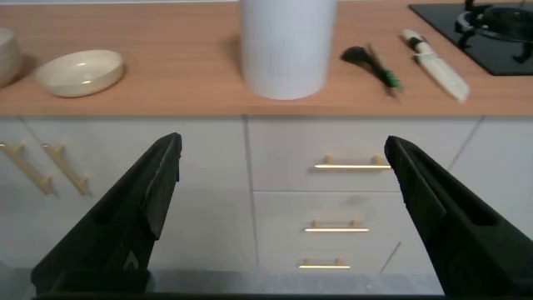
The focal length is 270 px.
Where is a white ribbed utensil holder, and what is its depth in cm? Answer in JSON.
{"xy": [286, 46], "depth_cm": 37.1}
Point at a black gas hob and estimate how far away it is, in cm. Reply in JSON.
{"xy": [482, 24], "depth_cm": 57.6}
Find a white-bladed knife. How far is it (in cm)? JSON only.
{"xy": [434, 64], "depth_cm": 44.9}
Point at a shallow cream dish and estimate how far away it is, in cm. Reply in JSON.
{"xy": [81, 71], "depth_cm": 48.0}
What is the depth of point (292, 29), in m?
0.360
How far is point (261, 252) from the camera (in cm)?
84.1
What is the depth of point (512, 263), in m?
0.064
